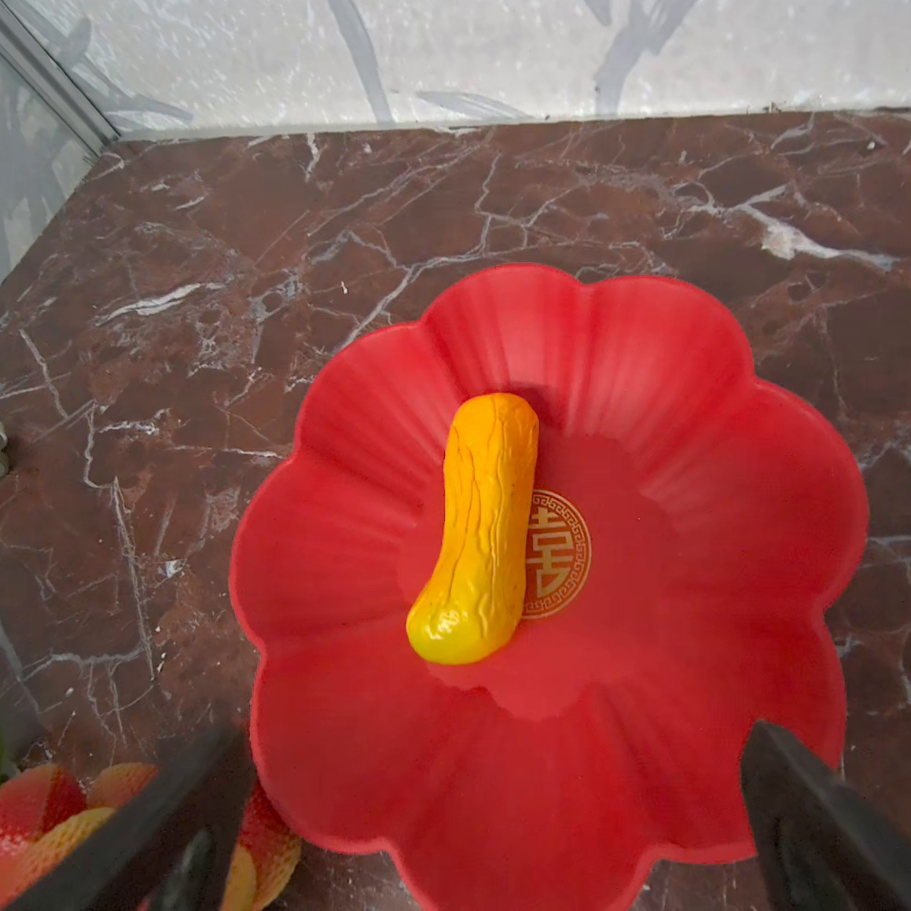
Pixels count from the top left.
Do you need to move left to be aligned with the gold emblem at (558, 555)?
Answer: No.
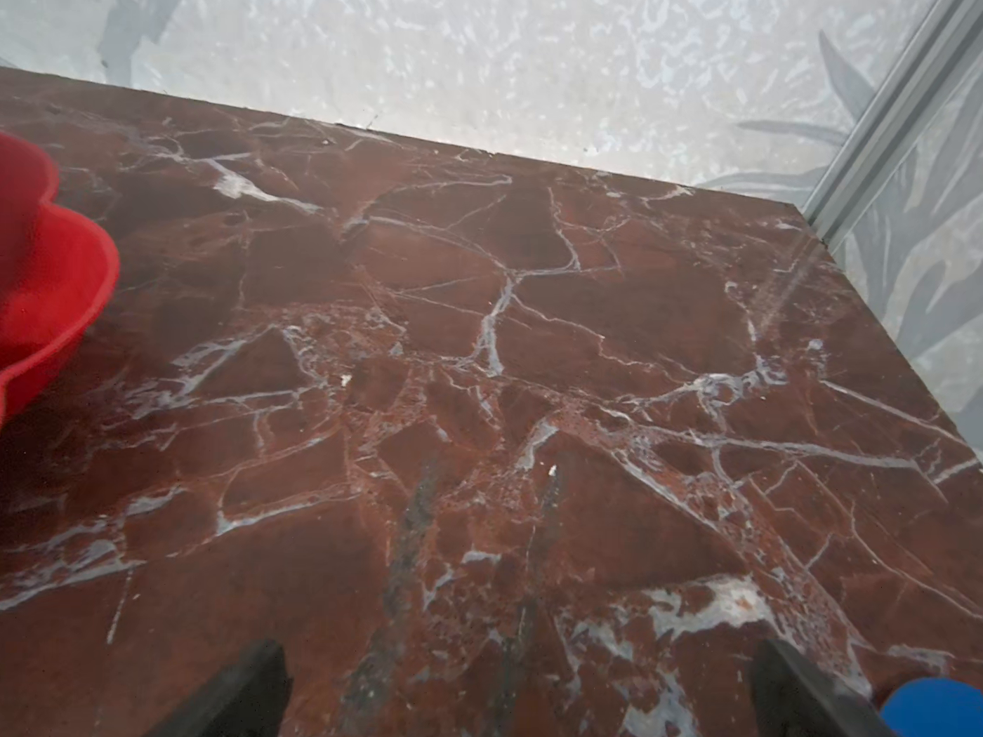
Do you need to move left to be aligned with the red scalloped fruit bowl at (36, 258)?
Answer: Yes.
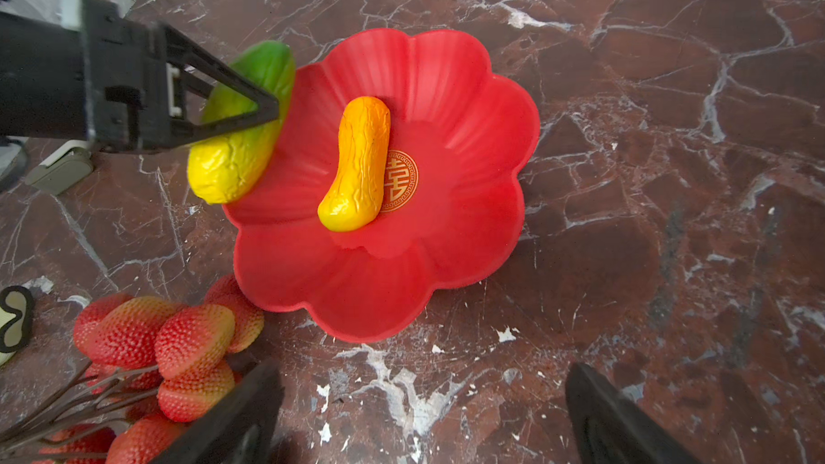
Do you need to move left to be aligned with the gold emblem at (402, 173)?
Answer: Yes.
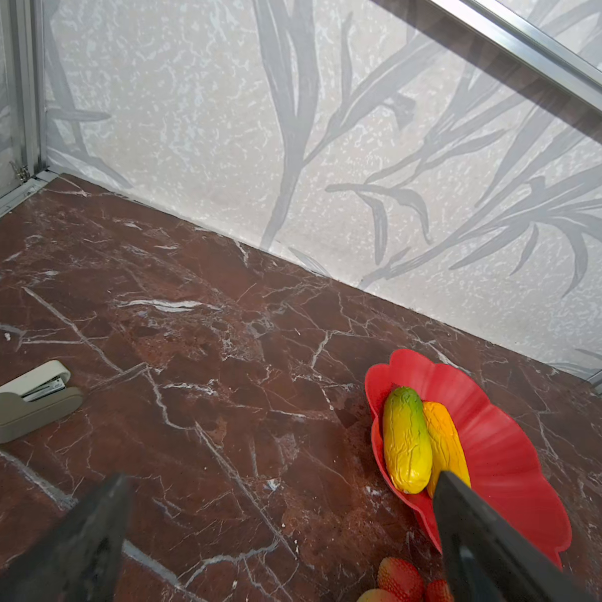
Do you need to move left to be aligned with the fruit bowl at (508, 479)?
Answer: No.
